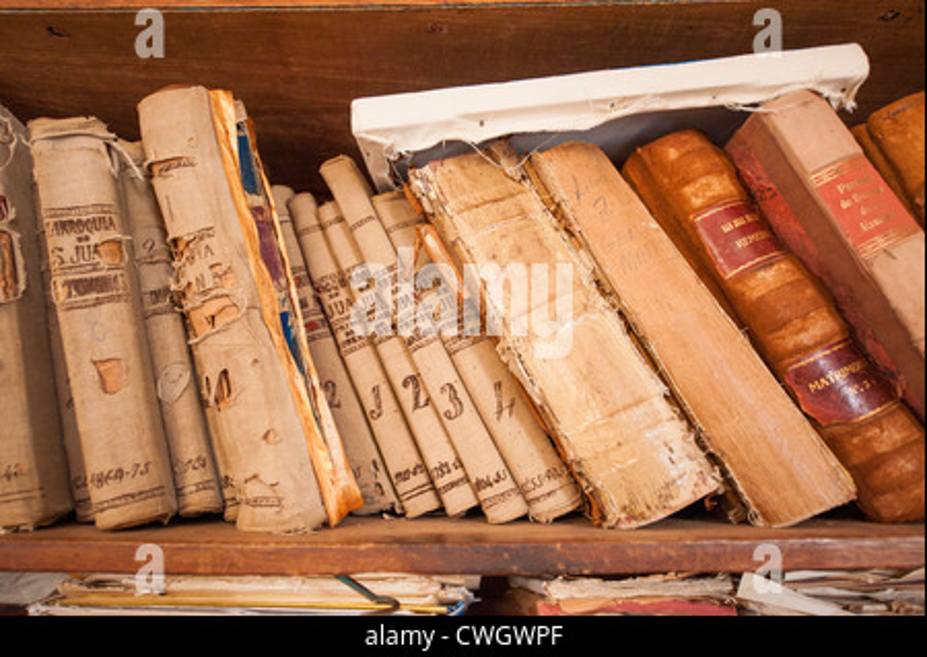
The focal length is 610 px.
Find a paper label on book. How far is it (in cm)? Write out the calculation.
Pixel: (864, 204)
Endpoints: (829, 167), (895, 241)
Apparent size = √((895 - 829)² + (241 - 167)²) = 99 px
Real size ≈ 6.6 cm
Distance from the camera = focal length · real size / apparent size = 610 · 6.6 / 99 = 40.7 cm
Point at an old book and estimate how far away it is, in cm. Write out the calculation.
Pixel: (237, 318)
Endpoints: (172, 91), (295, 528)
Apparent size = √((295 - 172)² + (528 - 91)²) = 454 px
Real size ≈ 32.3 cm
Distance from the camera = focal length · real size / apparent size = 610 · 32.3 / 454 = 43.4 cm
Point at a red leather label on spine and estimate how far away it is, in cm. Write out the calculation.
Pixel: (839, 386)
Endpoints: (785, 373), (895, 398)
Apparent size = √((895 - 785)² + (398 - 373)²) = 113 px
Real size ≈ 7.5 cm
Distance from the camera = focal length · real size / apparent size = 610 · 7.5 / 113 = 40.5 cm
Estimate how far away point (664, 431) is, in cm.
42.0
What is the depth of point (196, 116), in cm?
46.0
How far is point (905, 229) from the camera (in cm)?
39.8
